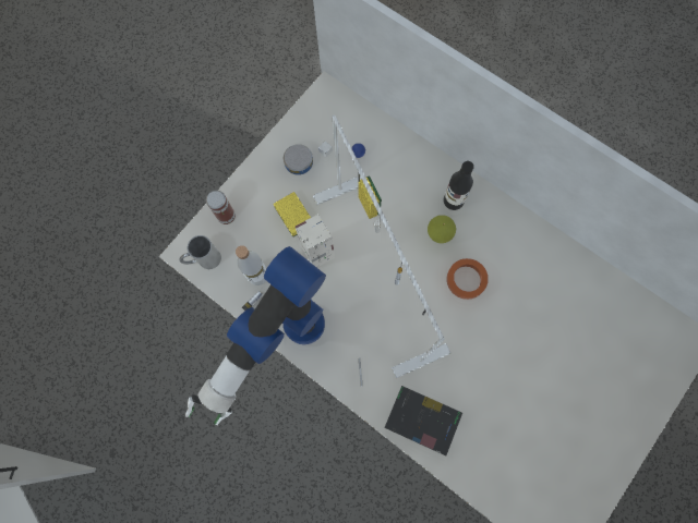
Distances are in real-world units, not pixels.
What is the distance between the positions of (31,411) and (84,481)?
0.358 metres

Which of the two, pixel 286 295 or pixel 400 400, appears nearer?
pixel 286 295

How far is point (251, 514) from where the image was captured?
2207 mm

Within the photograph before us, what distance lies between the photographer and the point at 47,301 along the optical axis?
2.444 meters

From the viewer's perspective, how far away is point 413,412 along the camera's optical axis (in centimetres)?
151.3

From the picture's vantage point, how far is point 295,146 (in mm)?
1696

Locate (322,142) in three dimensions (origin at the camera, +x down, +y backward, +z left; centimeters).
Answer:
(-35.4, -173.7, 7.9)

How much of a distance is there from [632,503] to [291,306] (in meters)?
1.740

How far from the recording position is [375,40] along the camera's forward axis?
1.475 metres

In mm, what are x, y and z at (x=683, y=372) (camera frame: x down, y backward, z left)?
(291, -1539, -878)

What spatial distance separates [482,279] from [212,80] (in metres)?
1.741

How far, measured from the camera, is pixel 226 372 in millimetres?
1271

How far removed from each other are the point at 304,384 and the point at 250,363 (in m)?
1.093

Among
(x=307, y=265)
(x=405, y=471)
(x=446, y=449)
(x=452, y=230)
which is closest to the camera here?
(x=307, y=265)

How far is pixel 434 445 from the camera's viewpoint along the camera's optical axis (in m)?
1.491

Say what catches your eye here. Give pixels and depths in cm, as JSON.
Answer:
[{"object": "book", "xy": [423, 421], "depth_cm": 150.7}, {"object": "sponge", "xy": [366, 198], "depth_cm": 131.0}, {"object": "can", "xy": [220, 207], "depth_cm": 155.1}]

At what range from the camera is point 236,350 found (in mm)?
1266

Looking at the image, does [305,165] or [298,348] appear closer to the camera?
[298,348]
